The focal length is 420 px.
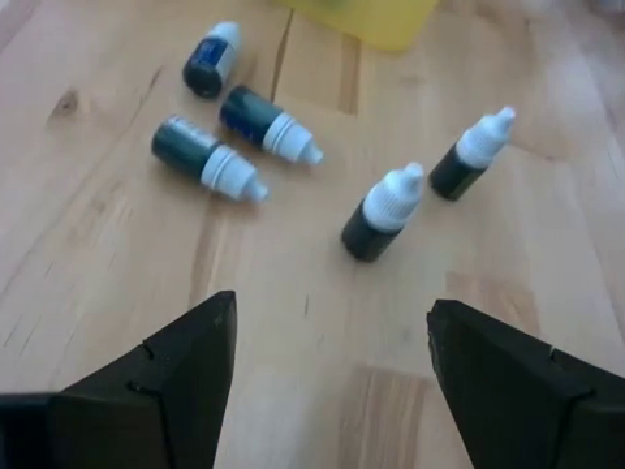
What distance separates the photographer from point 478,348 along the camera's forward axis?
0.273 feet

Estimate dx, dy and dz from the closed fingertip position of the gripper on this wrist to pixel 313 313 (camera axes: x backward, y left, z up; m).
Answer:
(-0.047, 0.007, -0.009)

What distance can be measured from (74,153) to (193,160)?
4.9 centimetres

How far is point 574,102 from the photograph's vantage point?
0.288 metres

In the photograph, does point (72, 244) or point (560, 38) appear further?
point (560, 38)

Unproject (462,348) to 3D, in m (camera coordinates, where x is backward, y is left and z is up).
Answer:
(-0.088, -0.031, -0.024)

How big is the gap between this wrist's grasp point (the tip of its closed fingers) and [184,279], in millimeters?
65

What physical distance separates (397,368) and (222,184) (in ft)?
0.311

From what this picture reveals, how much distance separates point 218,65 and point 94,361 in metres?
0.131

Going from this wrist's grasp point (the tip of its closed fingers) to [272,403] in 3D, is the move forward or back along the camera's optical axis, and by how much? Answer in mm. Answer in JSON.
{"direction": "forward", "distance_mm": 26}

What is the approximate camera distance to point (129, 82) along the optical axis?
0.619ft

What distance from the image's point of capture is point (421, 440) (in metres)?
0.143

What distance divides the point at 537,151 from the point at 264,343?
0.198 meters

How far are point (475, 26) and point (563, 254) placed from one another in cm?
18.7

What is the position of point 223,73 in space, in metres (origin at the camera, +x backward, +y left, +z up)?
(-0.189, 0.040, 0.072)

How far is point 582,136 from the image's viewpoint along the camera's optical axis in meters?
0.270

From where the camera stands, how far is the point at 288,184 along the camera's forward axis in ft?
0.604

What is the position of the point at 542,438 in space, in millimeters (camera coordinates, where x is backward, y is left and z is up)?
(-66, -36, -32)

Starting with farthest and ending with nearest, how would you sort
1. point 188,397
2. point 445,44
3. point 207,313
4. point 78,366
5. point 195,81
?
point 445,44 > point 195,81 > point 78,366 > point 207,313 > point 188,397

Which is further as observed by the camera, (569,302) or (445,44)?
(445,44)

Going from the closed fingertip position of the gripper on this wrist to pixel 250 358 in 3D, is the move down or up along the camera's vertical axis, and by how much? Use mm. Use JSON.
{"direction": "down", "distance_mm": 22}

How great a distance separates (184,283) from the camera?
5.83 inches

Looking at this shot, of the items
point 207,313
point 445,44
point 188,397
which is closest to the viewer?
point 188,397

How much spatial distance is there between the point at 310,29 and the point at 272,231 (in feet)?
0.472

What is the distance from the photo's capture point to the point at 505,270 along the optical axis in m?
0.194

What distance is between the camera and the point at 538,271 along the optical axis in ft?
0.651

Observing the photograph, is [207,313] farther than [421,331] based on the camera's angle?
No
